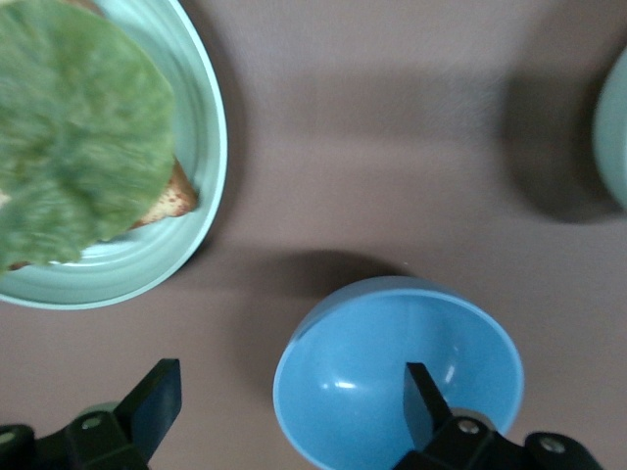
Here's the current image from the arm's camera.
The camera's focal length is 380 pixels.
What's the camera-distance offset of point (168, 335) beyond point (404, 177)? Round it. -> 4 centimeters
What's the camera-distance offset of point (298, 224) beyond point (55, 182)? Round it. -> 5 centimeters
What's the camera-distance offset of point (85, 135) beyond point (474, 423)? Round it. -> 7 centimeters
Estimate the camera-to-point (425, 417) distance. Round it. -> 12 centimeters
